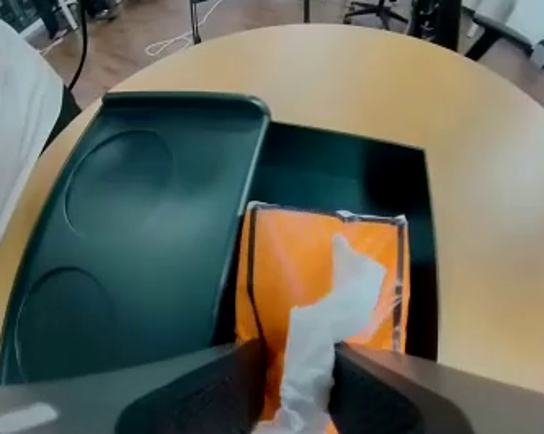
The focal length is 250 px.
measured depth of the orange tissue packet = 11.3 centimeters
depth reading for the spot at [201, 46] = 35.7 centimeters
